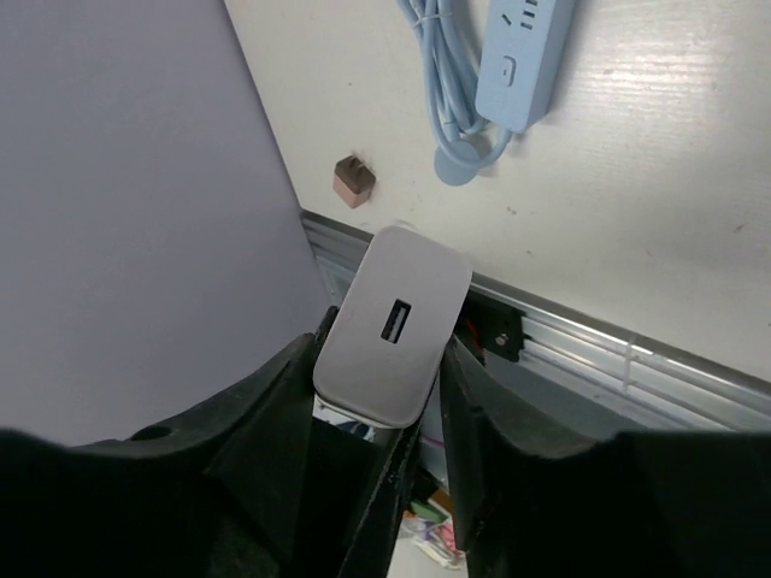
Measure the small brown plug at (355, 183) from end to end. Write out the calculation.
True size ≈ 5.0 cm
Edges: (336, 164), (368, 197)
Size in the image = sqrt((368 - 336)^2 + (197 - 164)^2) = 46 px
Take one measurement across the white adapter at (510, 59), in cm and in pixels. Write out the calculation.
True size ≈ 4.9 cm
Edges: (482, 54), (558, 69)
Size in the image = sqrt((558 - 482)^2 + (69 - 54)^2) = 77 px
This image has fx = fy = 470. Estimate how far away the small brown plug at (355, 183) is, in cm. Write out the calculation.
Depth = focal length * true size / size in the image = 470 * 5.0 / 46 = 51.1 cm
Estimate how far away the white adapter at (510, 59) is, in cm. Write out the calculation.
Depth = focal length * true size / size in the image = 470 * 4.9 / 77 = 29.9 cm
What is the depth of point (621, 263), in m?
0.348
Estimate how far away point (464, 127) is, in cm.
35.8
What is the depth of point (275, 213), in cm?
69.5
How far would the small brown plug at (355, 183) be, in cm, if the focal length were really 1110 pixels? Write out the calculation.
Depth = focal length * true size / size in the image = 1110 * 5.0 / 46 = 120.7 cm
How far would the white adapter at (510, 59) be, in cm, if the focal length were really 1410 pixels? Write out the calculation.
Depth = focal length * true size / size in the image = 1410 * 4.9 / 77 = 89.7 cm
